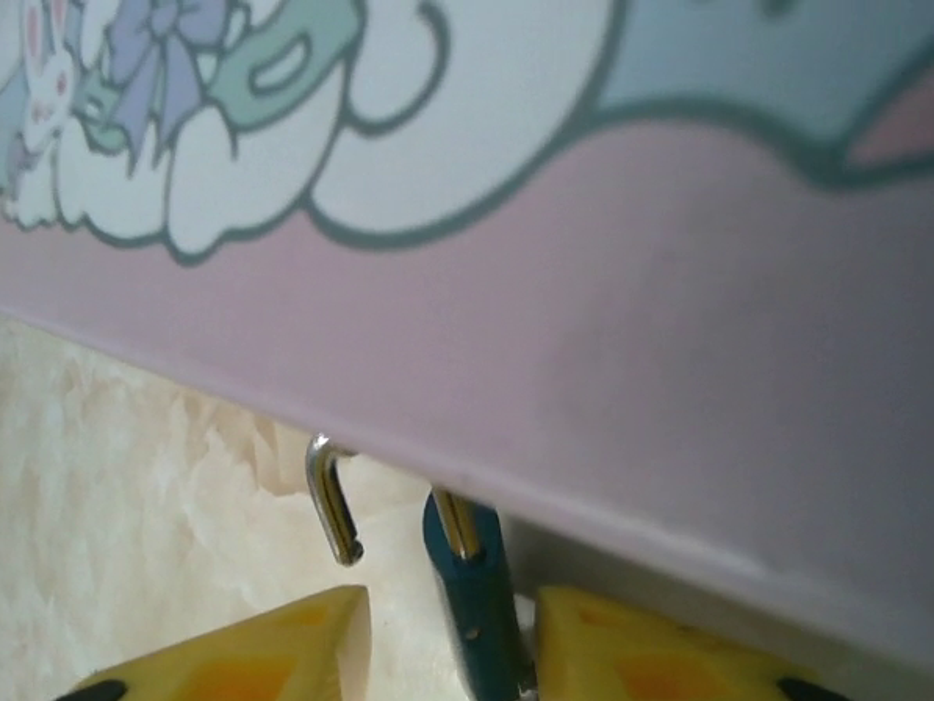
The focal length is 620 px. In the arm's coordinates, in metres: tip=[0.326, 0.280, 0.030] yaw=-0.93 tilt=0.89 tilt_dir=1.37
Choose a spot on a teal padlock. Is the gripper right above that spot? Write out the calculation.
Teal padlock: pixel (476, 626)
Spot straight below the gripper: (455, 614)
Gap right in the picture ≈ 0.006 m
Gap up in the picture ≈ -0.001 m
Picture right, in the arm's axes = (cos(yaw), sin(yaw)) = (cos(-0.93), sin(-0.93)) = (0.598, -0.802)
Picture up, in the arm's axes = (-sin(yaw), cos(yaw)) = (0.802, 0.598)
Move = gap right × picture right + gap up × picture up = 0.006 × (0.598, -0.802) + (-0.001) × (0.802, 0.598) = (0.003, -0.005) m
Goal = tip + move = (0.326, 0.280) + (0.003, -0.005) = (0.329, 0.275) m
Distance to move = √(0.003² + (-0.005)²) = 0.006 m
Lined up (within 0.02 m)? 0.006 < 0.02, so yes
